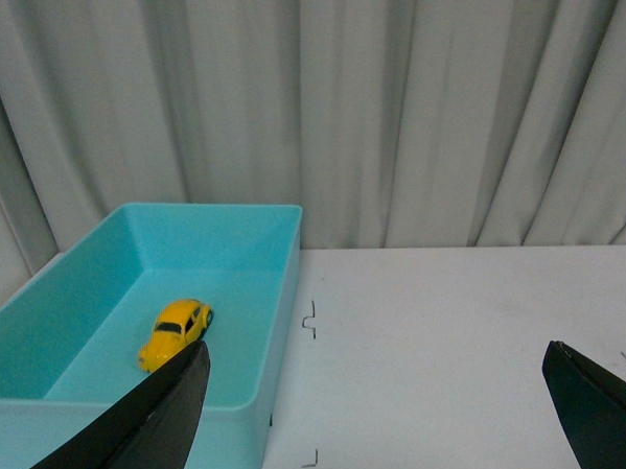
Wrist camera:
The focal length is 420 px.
The remaining forward travel before the fingers are even with the yellow beetle toy at column 175, row 330 is 0.244 m.
Laterally, the turquoise bin at column 272, row 344 lies away from the gripper tips by 0.056 m to the left.
Measured along the approach axis, the fingertips are short of the turquoise bin at column 272, row 344 by 0.176 m.
